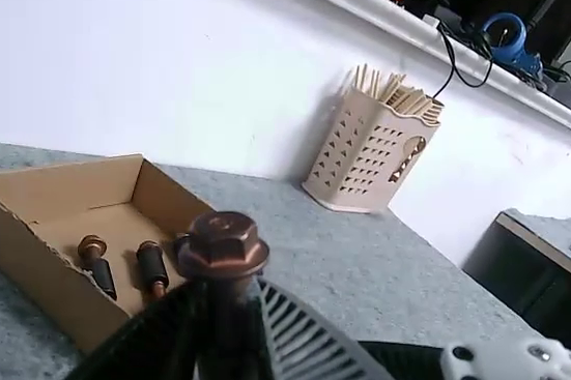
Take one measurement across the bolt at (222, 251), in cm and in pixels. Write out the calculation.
Real span ~ 1.6 cm
Opposite edges: (222, 211), (222, 280)
Span in the image = 280 - 211 = 69 px
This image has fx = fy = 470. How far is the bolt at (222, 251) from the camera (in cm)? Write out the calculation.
Depth = focal length * real span / span in the image = 470 * 1.6 / 69 = 10.9 cm
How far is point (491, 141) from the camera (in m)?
0.864
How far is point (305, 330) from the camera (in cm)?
10.2
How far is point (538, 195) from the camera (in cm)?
110.0
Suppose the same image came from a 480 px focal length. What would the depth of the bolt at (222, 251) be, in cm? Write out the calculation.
Depth = focal length * real span / span in the image = 480 * 1.6 / 69 = 11.1 cm
